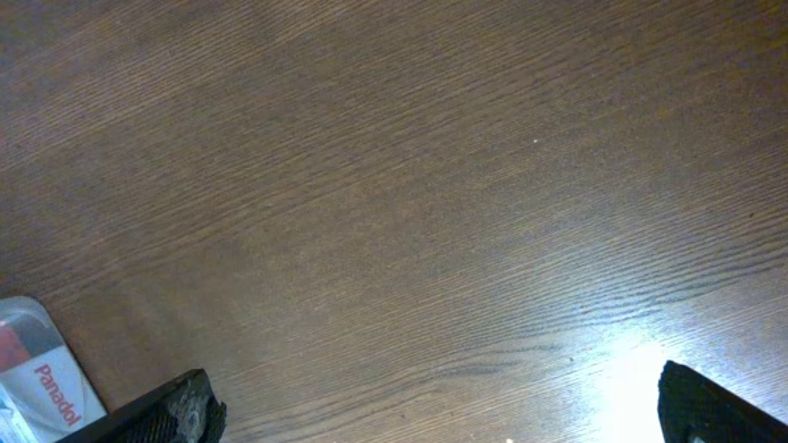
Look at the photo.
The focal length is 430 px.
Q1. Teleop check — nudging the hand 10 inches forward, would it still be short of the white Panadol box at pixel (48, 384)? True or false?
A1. False

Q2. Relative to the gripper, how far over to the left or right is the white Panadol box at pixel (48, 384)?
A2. Left 10.2 inches

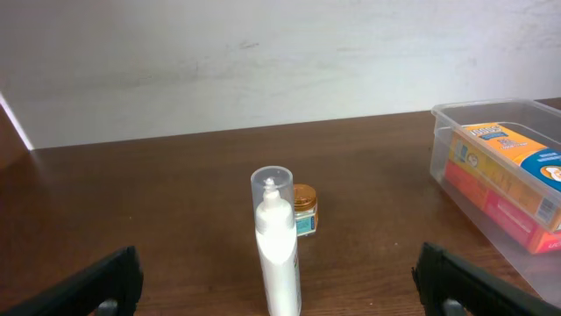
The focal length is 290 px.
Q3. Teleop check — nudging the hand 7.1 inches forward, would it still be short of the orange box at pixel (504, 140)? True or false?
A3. True

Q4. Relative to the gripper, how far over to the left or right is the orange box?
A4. Right 9.9 inches

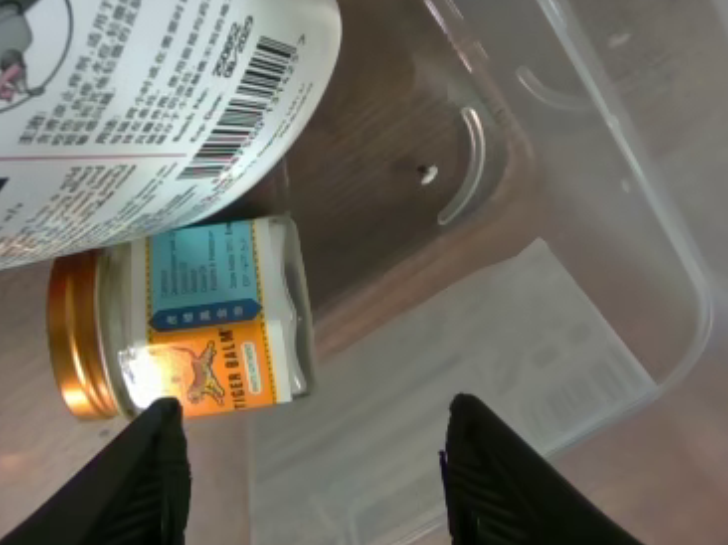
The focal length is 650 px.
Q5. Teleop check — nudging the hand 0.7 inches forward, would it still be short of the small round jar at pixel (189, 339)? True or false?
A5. True

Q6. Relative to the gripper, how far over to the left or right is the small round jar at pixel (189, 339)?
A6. Left 1.0 inches

